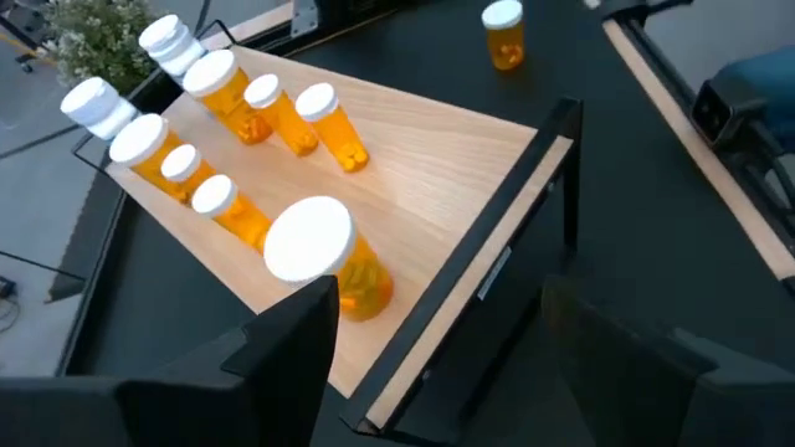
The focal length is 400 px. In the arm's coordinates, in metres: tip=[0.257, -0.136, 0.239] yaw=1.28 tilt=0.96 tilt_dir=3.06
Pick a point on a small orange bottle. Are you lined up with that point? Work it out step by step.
Small orange bottle: at (266, 97)
Going straight down, the gripper lands at: (506, 423)
Offset right in the image ≈ -0.118 m
Offset up in the image ≈ 0.178 m
Image right, in the arm's axes = (cos(yaw), sin(yaw)) = (cos(1.28), sin(1.28)) = (0.287, 0.958)
Image up, in the arm's axes = (-sin(yaw), cos(yaw)) = (-0.958, 0.287)
Move = offset right · image right + offset up · image up = -0.118 · (0.287, 0.958) + 0.178 · (-0.958, 0.287) = (-0.204, -0.062) m
Goal = tip + move = (0.257, -0.136) + (-0.204, -0.062) = (0.053, -0.198) m
Length of the move = √((-0.204)² + (-0.062)²) = 0.213 m
Lined up (within 0.02 m)? 0.213 ≥ 0.02, so no
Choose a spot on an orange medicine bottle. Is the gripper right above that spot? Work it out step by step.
Orange medicine bottle: at (316, 246)
Going straight down, the gripper lands at: (506, 423)
Offset right in the image ≈ -0.061 m
Offset up in the image ≈ 0.047 m
Image right, in the arm's axes = (cos(yaw), sin(yaw)) = (cos(1.28), sin(1.28)) = (0.287, 0.958)
Image up, in the arm's axes = (-sin(yaw), cos(yaw)) = (-0.958, 0.287)
Move = offset right · image right + offset up · image up = -0.061 · (0.287, 0.958) + 0.047 · (-0.958, 0.287) = (-0.063, -0.045) m
Goal = tip + move = (0.257, -0.136) + (-0.063, -0.045) = (0.194, -0.181) m
Length of the move = √((-0.063)² + (-0.045)²) = 0.077 m
Lined up (within 0.02 m)? 0.077 ≥ 0.02, so no
